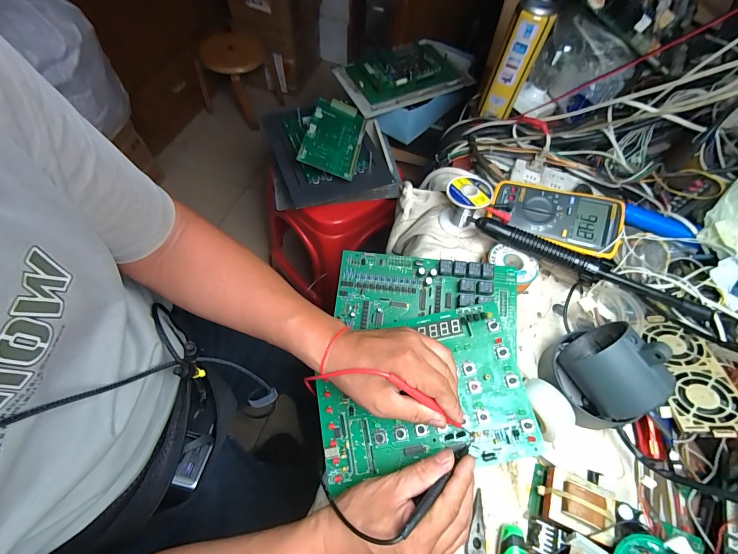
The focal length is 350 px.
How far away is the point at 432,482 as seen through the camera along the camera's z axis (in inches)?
11.74

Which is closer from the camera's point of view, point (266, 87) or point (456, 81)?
point (456, 81)

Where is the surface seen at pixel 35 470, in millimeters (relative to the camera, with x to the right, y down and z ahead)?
(-259, 150, 268)

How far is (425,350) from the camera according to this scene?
32.4 cm

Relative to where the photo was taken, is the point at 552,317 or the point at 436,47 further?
the point at 436,47

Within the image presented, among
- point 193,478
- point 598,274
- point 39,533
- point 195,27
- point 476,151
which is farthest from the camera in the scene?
point 195,27

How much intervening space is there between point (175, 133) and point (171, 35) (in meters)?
0.42

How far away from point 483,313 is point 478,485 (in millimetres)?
183

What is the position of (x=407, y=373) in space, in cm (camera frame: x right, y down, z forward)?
(3.4, 8.4, 30.3)

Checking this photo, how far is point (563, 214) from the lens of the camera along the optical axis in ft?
1.62

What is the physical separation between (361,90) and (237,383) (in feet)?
2.38

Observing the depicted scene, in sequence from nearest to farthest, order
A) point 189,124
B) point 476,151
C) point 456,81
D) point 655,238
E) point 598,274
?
1. point 598,274
2. point 655,238
3. point 476,151
4. point 456,81
5. point 189,124

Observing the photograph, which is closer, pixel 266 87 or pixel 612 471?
pixel 612 471

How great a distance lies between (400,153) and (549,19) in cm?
48.4

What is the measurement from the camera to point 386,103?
0.82 m

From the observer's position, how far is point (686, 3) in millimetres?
637

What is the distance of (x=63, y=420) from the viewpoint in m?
0.28

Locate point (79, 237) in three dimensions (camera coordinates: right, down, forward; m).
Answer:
(-0.217, -0.029, 0.259)

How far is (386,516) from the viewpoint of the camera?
282mm

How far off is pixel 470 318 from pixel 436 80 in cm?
68.8

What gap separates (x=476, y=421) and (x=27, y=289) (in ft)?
1.25

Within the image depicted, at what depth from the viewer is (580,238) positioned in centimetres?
48.6

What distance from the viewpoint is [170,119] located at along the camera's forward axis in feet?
4.76
